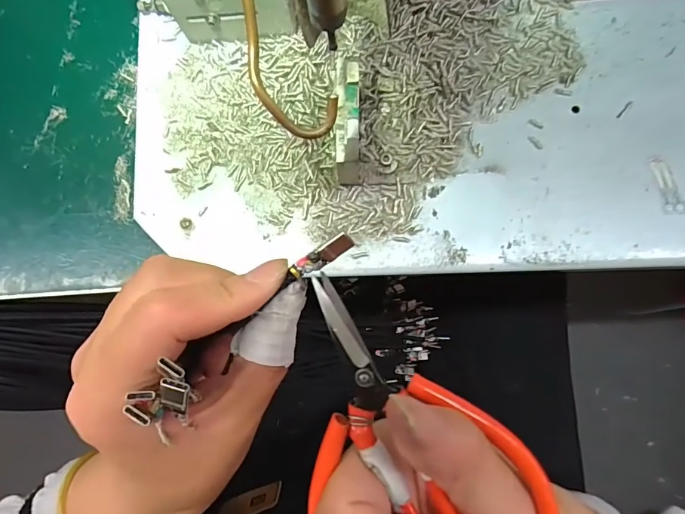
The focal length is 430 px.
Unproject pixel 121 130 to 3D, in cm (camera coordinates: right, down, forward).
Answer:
(-13.4, -7.6, 25.1)

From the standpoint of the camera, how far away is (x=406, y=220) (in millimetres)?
222

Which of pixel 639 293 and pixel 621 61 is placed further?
pixel 639 293

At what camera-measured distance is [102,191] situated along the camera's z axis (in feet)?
0.812

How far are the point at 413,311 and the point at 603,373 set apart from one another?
696 millimetres

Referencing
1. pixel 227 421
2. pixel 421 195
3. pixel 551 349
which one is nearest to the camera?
pixel 227 421

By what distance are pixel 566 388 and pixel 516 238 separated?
31.0cm

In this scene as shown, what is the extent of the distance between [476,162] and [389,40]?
8.0 cm

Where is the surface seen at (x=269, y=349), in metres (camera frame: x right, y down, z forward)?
(-0.024, 0.031, 0.141)

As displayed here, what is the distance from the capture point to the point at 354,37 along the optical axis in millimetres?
233

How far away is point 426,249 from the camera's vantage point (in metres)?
0.222

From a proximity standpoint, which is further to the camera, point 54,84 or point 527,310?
point 527,310

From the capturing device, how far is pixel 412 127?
8.76 inches

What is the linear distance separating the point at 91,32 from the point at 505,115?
0.830ft

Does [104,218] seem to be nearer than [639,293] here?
Yes

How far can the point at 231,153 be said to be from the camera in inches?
9.10

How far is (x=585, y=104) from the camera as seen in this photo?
0.228m

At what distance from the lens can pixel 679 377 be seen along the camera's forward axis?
0.893m

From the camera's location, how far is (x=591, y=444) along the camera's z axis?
0.918 meters

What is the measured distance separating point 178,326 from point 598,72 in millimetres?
241

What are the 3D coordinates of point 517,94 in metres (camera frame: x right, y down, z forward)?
(0.091, -0.085, 0.229)

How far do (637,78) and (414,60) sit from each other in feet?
0.374

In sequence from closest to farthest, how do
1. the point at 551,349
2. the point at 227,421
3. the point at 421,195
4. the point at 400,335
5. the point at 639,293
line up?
1. the point at 227,421
2. the point at 421,195
3. the point at 400,335
4. the point at 551,349
5. the point at 639,293
